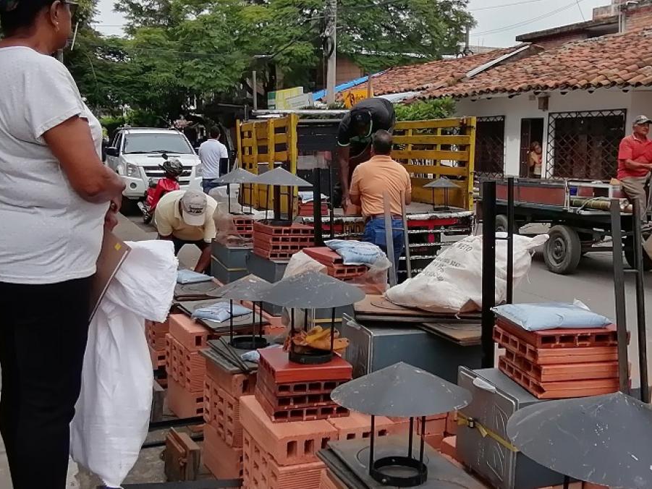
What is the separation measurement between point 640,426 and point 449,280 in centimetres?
216

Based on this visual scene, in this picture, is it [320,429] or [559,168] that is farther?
[559,168]

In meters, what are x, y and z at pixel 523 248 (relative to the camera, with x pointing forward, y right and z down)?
(3.99, 1.05, 0.02)

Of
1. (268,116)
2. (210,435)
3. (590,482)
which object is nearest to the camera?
(590,482)

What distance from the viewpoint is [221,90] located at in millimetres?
28389

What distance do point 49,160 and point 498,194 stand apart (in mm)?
8755

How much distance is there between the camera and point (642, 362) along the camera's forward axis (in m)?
2.81

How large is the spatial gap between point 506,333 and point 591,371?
381 millimetres

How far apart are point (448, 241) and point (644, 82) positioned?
627 cm

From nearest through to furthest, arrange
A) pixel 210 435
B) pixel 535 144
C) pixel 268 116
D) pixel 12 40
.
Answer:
pixel 12 40, pixel 210 435, pixel 268 116, pixel 535 144

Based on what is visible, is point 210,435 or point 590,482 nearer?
point 590,482

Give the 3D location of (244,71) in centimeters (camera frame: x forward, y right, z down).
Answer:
(2937, -308, -657)

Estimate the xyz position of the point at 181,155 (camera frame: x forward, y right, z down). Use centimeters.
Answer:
(1755, -324, -200)

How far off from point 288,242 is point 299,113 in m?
4.61

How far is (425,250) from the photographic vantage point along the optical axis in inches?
308

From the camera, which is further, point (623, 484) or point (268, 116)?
point (268, 116)

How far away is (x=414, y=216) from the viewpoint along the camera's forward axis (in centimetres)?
773

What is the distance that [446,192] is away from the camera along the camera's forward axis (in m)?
8.69

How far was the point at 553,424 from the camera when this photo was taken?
6.27ft

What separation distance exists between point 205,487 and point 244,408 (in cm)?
39

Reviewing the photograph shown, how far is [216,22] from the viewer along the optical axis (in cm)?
2900

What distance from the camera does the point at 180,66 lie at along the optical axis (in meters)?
28.7

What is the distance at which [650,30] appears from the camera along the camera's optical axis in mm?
16560
